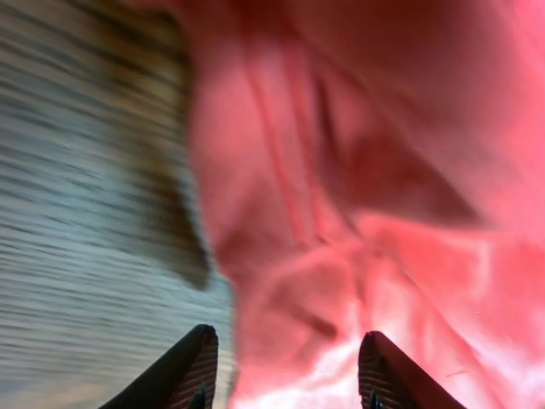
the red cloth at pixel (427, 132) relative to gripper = right by 0.034 metres, up by 0.049 metres and forward by 0.020 metres
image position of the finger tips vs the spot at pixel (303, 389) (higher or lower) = higher
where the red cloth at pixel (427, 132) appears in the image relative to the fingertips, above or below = above
